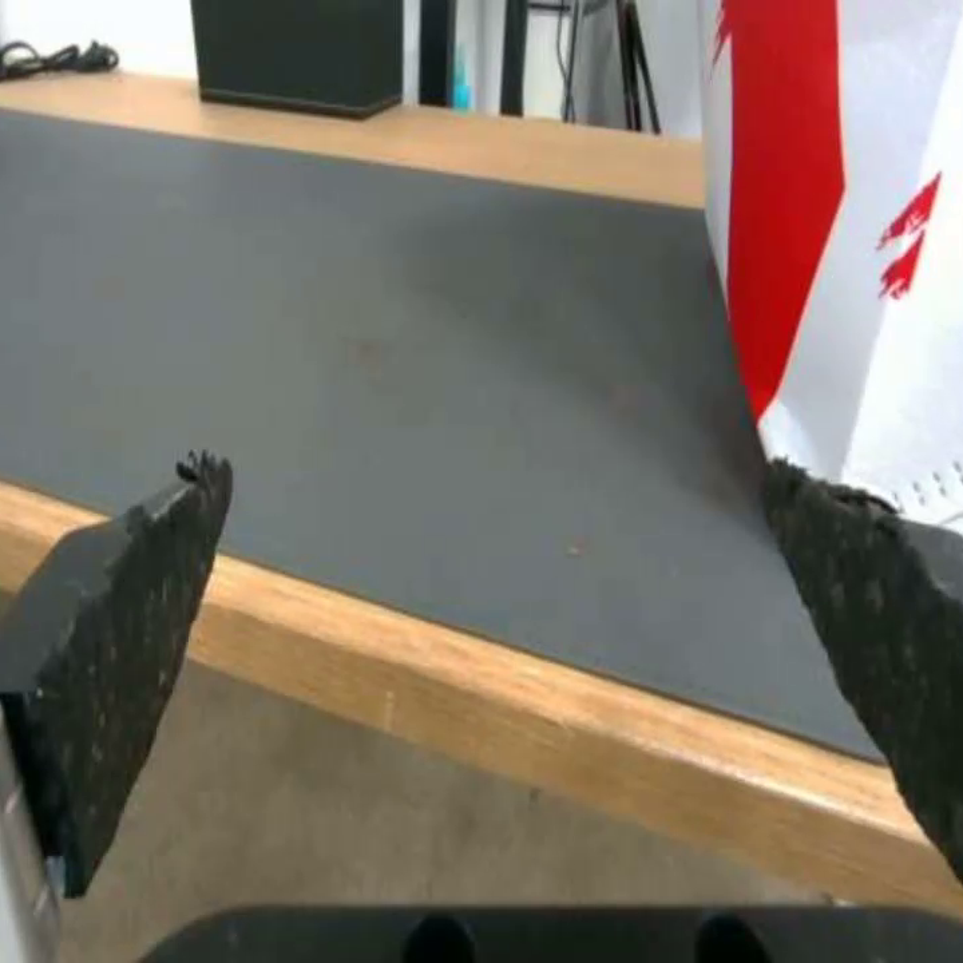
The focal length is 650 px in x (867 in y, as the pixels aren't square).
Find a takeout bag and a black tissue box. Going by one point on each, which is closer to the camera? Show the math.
Takeout bag: pixel (898, 145), depth: about 17.4 cm
Black tissue box: pixel (292, 55), depth: about 69.1 cm
Compare the depths: 17.4 < 69.1
Answer: takeout bag
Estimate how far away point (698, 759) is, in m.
0.176
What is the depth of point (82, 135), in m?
0.610
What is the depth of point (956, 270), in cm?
17.7
